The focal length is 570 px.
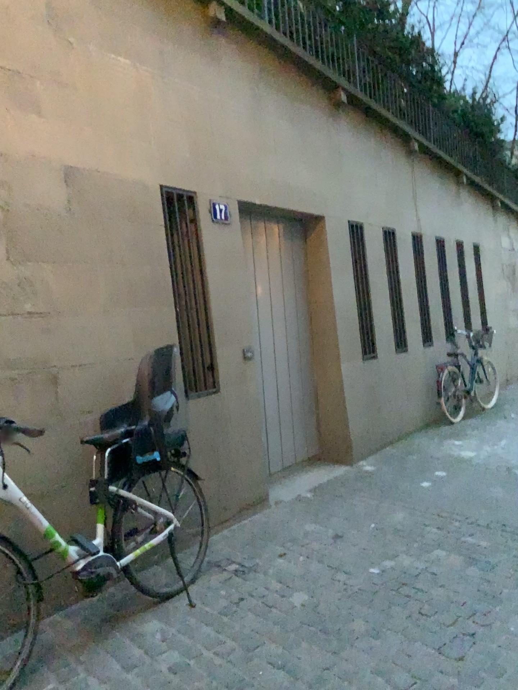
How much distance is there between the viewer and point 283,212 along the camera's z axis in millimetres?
4988

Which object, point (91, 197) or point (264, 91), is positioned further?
point (264, 91)

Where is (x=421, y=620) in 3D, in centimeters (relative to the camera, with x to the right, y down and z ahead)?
(75, 129, 262)

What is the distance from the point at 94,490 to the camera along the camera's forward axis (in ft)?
9.14

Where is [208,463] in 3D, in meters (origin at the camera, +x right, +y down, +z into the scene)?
(-0.34, 0.86, 3.90)

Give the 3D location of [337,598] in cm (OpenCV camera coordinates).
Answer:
(39, 129, 283)

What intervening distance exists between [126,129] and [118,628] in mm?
2787

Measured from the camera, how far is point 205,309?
4086mm

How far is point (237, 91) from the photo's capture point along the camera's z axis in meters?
4.53

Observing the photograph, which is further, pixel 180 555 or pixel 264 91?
pixel 264 91

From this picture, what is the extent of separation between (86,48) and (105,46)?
150 mm

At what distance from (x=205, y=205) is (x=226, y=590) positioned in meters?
2.55

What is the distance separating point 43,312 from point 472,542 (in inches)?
110

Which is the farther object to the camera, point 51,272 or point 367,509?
point 367,509

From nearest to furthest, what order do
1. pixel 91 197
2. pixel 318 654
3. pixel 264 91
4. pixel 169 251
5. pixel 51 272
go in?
pixel 318 654 < pixel 51 272 < pixel 91 197 < pixel 169 251 < pixel 264 91

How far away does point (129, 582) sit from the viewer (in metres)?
2.90

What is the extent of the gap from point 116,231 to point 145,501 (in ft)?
5.16

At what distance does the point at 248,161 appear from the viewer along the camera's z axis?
15.0 ft

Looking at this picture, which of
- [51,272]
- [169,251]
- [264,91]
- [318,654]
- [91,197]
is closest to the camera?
[318,654]

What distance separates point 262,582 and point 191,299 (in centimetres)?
189

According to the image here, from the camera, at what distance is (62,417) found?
3.02 m

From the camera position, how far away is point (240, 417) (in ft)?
13.5

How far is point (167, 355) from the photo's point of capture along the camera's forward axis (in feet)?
11.5
